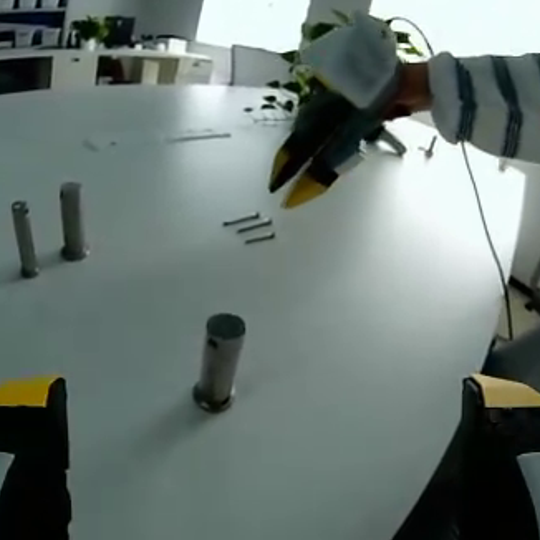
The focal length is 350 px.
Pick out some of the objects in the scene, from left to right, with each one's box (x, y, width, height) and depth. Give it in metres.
1. metal cylinder: [12, 200, 28, 78]; 0.236 m
2. metal cylinder: [60, 182, 28, 80]; 0.272 m
3. green potted plant: [71, 17, 38, 34]; 2.552 m
4. metal cylinder: [192, 313, 55, 99]; 0.182 m
5. green potted plant: [263, 10, 168, 103]; 0.888 m

